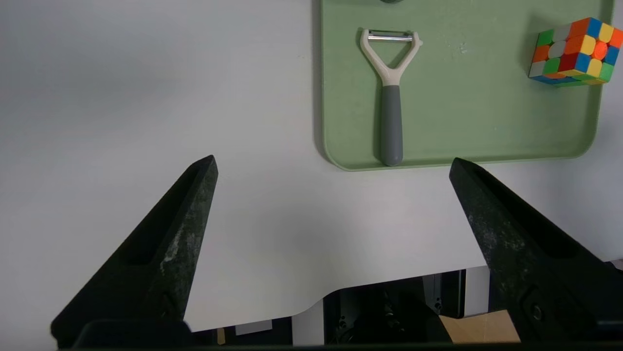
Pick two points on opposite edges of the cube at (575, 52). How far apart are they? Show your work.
Real size ≈ 7.0 cm
Opposite edges: (575, 21), (575, 85)
Size in pixels = 85 − 21 = 64 px
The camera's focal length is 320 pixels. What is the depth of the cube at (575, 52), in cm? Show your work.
Depth = focal length × real size ÷ size in pixels = 320 × 7.0 ÷ 64 = 35.0 cm
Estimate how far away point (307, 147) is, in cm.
33.2
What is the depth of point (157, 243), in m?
0.08
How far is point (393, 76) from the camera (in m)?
0.33
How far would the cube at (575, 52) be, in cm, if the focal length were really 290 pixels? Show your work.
Depth = focal length × real size ÷ size in pixels = 290 × 7.0 ÷ 64 = 31.7 cm
